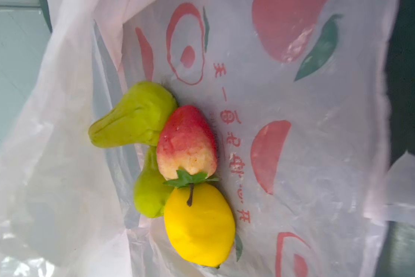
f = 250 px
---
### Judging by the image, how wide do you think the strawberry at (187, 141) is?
Approximately 53 millimetres.

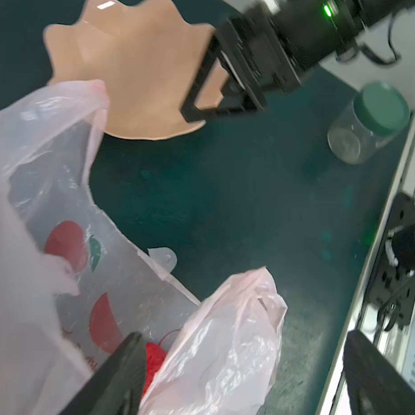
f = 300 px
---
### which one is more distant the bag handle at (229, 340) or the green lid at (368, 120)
The green lid.

